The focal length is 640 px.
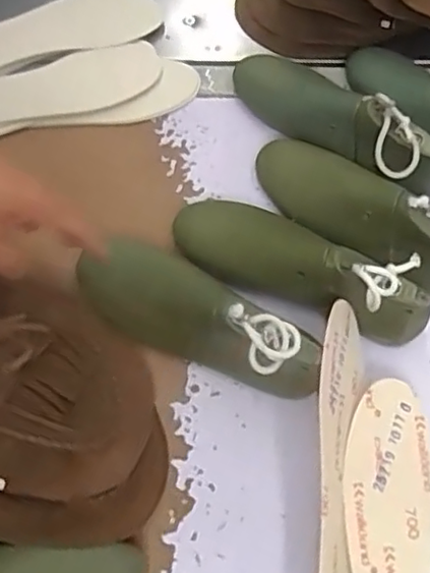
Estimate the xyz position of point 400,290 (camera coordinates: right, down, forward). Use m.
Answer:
(0.153, 0.002, 0.529)

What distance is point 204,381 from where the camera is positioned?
1.925 feet

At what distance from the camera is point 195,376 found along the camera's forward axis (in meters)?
0.587

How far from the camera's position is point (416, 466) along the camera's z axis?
0.546m

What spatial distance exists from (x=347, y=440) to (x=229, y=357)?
11.5cm

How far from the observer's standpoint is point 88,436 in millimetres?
522

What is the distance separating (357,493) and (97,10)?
1.874ft

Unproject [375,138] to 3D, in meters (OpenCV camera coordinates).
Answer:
(0.153, -0.139, 0.586)

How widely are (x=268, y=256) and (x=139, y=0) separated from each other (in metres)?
0.378

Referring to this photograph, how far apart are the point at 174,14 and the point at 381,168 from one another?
325 mm

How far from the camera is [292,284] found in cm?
56.7

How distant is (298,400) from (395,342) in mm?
100

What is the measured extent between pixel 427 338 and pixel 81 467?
31.7 centimetres

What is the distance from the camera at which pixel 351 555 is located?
519mm

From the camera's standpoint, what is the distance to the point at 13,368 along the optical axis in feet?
1.680

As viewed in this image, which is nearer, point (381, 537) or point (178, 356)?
point (381, 537)

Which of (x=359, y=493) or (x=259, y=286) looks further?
(x=259, y=286)

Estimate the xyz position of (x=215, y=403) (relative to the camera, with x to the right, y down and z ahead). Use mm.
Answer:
(1, 99, 581)

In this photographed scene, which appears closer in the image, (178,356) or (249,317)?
(249,317)

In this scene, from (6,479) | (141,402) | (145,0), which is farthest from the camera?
(145,0)

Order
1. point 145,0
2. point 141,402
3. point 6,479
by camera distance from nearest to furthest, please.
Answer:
point 6,479 < point 141,402 < point 145,0

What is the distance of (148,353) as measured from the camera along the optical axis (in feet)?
1.941

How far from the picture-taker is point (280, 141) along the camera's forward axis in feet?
2.102
